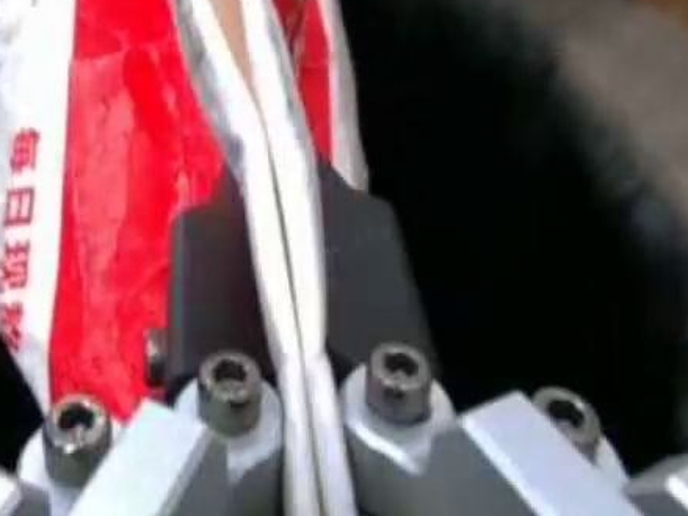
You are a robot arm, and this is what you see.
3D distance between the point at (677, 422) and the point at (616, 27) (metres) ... 0.891
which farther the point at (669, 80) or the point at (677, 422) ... point at (669, 80)
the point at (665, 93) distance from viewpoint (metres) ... 0.912
